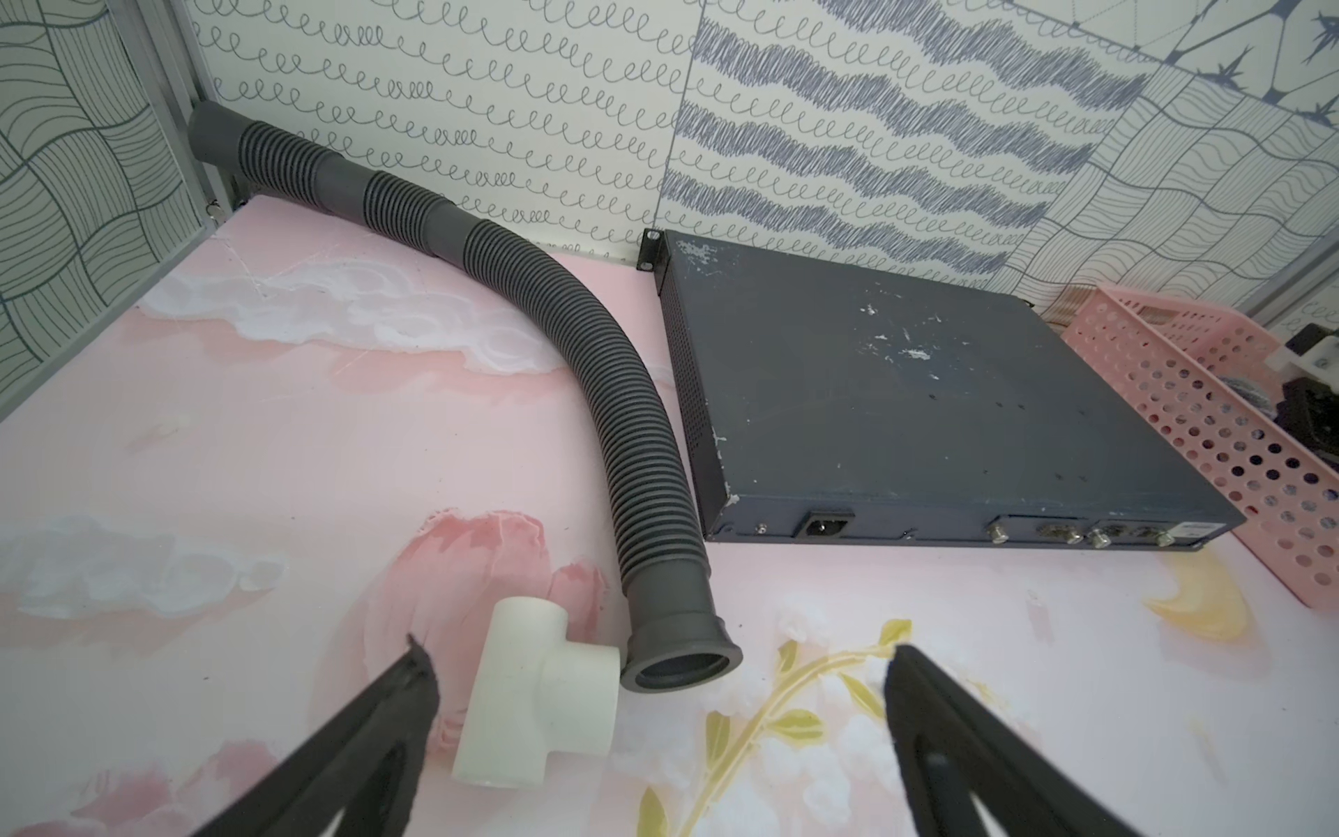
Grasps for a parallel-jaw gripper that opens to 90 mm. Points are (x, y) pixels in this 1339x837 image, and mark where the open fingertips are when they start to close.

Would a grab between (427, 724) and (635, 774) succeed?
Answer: Yes

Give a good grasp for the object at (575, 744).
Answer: [[508, 823], [570, 612]]

